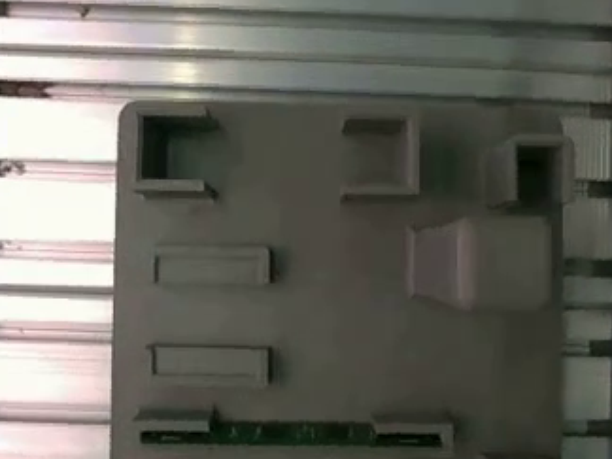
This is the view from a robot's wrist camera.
Prompt: Distance from camera to the grey fixture plate @ [274, 210]: does it exceed 8.8 inches?
Response: yes

Prompt: What's the camera depth reading for the surface at [237, 248]?
Response: approx. 13.8 inches

Prompt: how far is the surface at [216, 216] from the grey fixture plate @ [274, 210] in real life
Response: approx. 1.1 inches

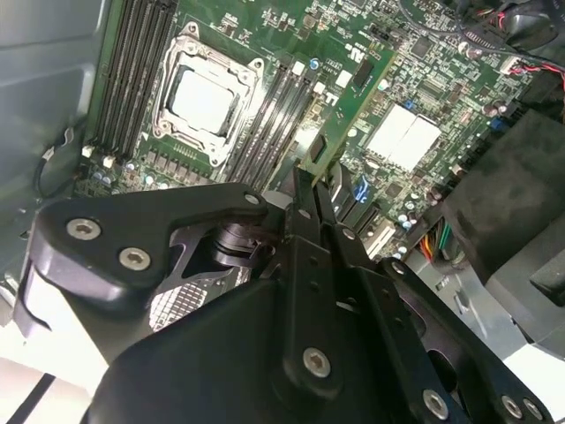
Prompt: Distance from camera to the CPU socket @ [205, 98]: does it exceed 20 inches?
Response: no

Prompt: What's the camera depth reading for the surface at [313, 63]?
Response: approx. 10.4 inches

Prompt: how far is the CPU socket @ [205, 98] from the surface at [30, 106] in real life
Response: approx. 4.8 inches

